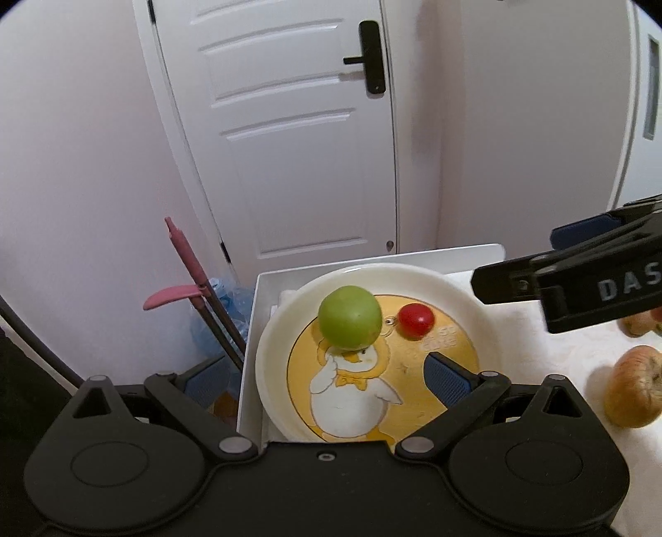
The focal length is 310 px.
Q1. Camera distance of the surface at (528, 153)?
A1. Maybe 55.6cm.

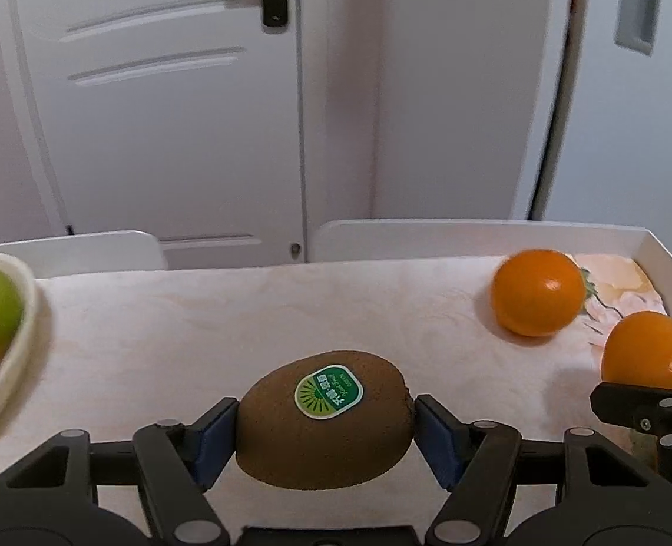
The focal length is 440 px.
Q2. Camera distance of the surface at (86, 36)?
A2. Maybe 89.4cm.

